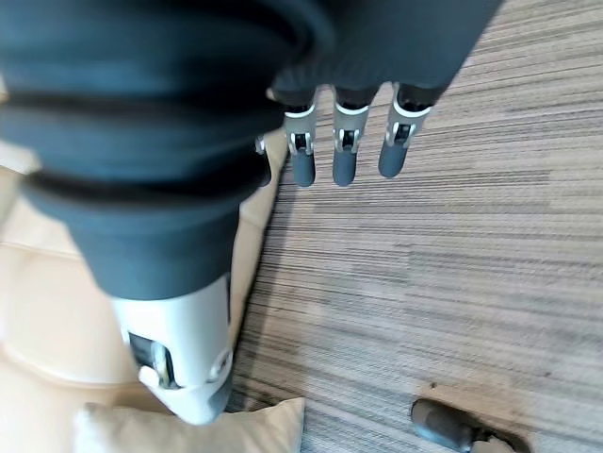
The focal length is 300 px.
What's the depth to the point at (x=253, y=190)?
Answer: 6.8 cm
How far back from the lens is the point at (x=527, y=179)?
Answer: 56.5 cm
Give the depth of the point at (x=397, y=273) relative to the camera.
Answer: 62.0 cm
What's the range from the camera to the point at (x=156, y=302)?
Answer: 6.3 cm
